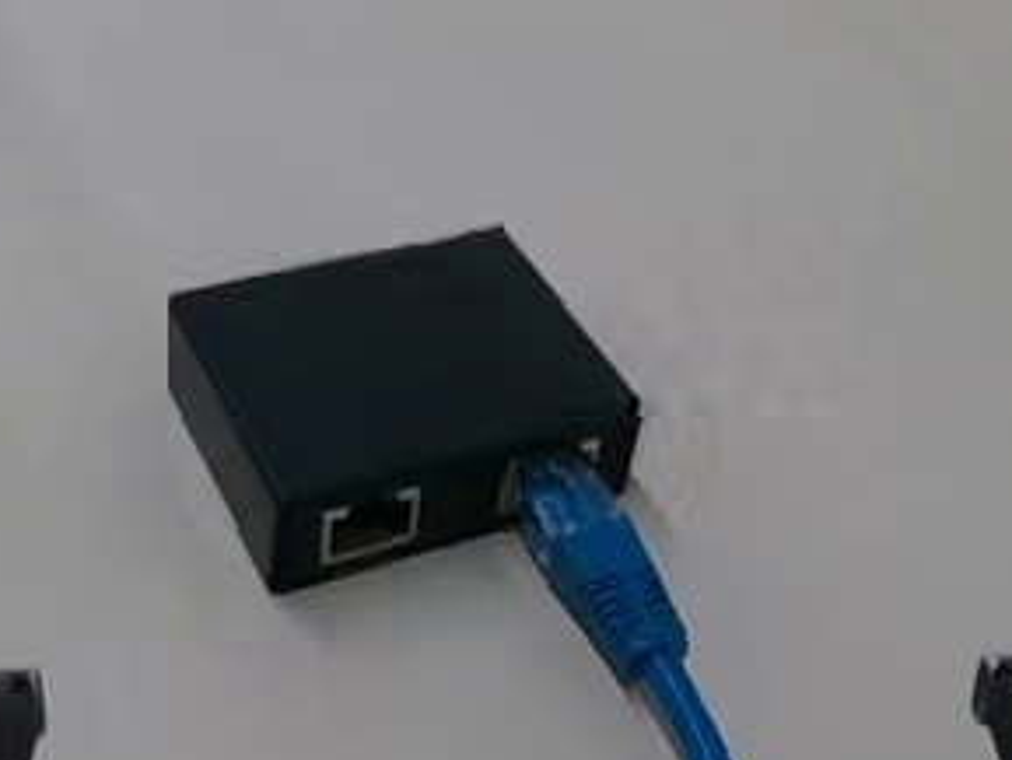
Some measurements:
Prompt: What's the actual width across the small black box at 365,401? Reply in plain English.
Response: Edge to edge, the small black box at 365,401 spans 0.057 m.

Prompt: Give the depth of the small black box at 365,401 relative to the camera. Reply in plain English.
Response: The distance between the lens and the small black box at 365,401 is 0.187 m.

